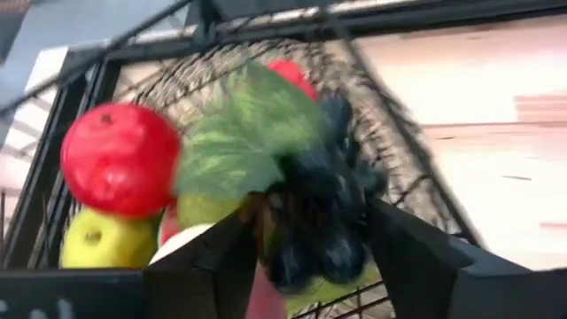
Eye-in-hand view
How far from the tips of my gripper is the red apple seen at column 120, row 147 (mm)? around 137 mm
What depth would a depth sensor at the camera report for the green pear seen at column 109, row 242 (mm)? around 218 mm
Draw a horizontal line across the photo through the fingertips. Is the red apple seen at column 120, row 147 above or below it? above
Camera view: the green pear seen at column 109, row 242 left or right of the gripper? left
